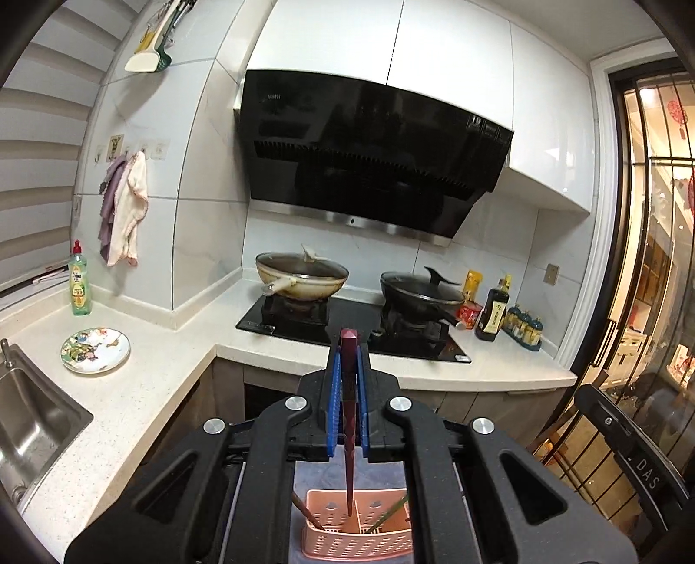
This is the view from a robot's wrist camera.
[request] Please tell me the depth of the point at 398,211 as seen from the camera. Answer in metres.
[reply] 1.051 m from the camera.
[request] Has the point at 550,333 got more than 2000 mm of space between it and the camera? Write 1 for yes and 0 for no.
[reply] 0
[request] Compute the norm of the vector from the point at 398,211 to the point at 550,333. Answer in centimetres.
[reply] Best guess: 91.0 cm.
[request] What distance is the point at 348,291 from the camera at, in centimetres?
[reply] Looks like 121.6 cm.
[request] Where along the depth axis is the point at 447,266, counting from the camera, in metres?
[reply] Maybe 1.225 m.
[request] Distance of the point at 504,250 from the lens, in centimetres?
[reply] 121.7 cm from the camera.
